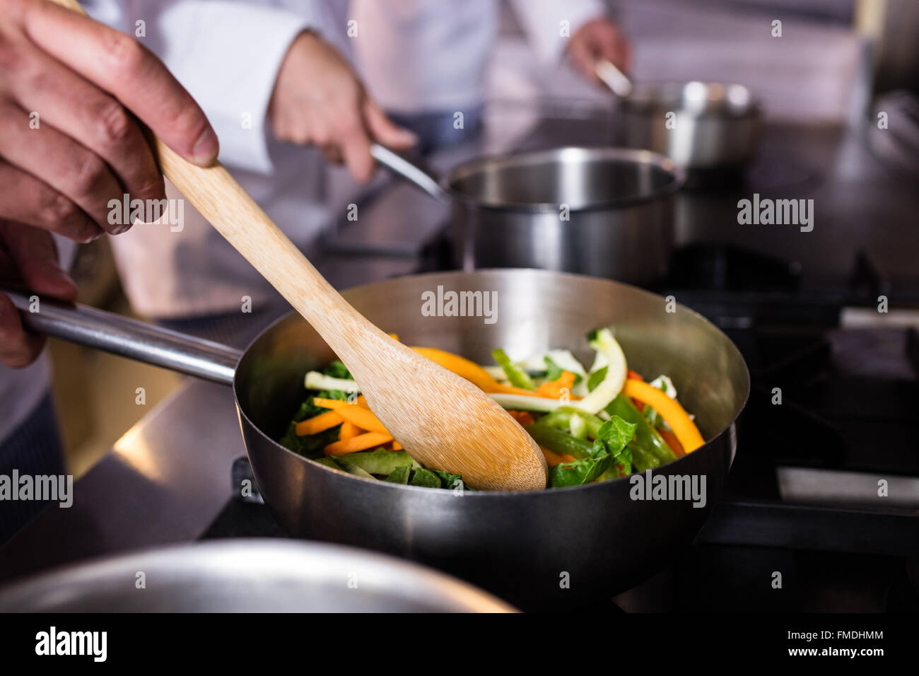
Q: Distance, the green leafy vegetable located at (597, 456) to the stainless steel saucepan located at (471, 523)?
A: About 4.8 inches
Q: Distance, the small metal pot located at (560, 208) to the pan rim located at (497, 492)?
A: About 12.1 inches
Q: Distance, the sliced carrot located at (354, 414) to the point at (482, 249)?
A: About 8.6 inches
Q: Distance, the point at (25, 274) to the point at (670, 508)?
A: About 16.6 inches
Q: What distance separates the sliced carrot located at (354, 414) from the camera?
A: About 27.0 inches
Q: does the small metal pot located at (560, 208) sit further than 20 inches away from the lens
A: Yes
